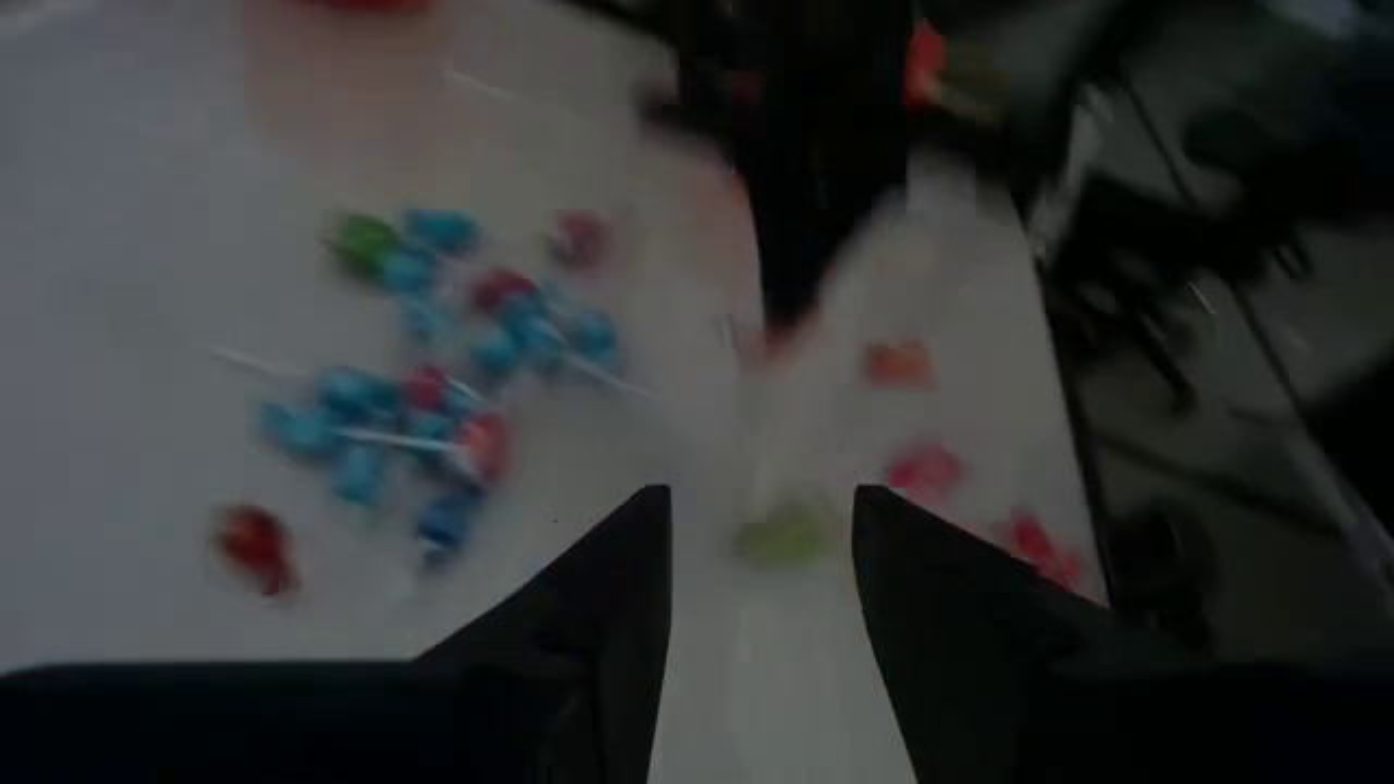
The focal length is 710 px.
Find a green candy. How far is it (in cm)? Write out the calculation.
Location: (360, 240)
Edges: (334, 225), (384, 259)
Size in the image = sqrt((384 - 334)^2 + (259 - 225)^2) = 60 px
Real size: about 3.0 cm
Distance from the camera = focal length * real size / size in the image = 710 * 3.0 / 60 = 35.5 cm
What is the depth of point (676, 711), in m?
0.276
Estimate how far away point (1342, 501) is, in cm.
198.3
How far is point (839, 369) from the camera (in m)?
0.431
